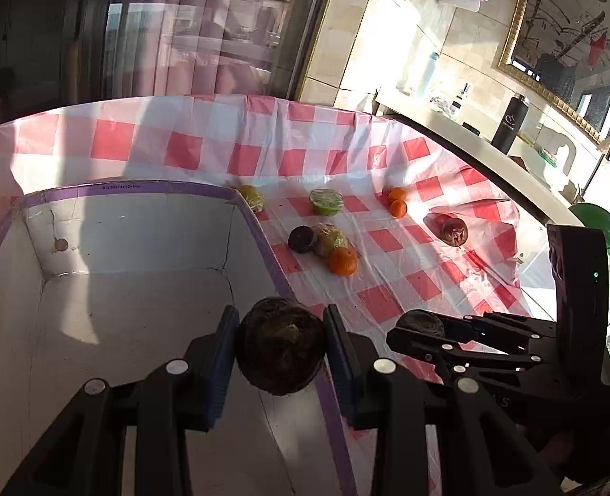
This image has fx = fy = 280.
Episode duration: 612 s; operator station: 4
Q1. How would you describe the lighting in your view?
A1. Bright sunlight with strong shadows

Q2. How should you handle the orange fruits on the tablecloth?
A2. Grip gently to avoid bruising them

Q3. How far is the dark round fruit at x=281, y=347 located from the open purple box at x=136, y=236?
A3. ~24.8 cm

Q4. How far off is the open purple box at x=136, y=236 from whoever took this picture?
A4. Looks like 26.9 cm.

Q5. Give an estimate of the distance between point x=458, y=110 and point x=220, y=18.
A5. Just about 94.3 cm.

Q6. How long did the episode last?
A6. The episode lasted 612 seconds.

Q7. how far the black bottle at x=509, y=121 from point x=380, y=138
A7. It comes to 45.9 cm.

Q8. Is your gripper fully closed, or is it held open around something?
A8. It is partly open, with its fingers around a dark round object.

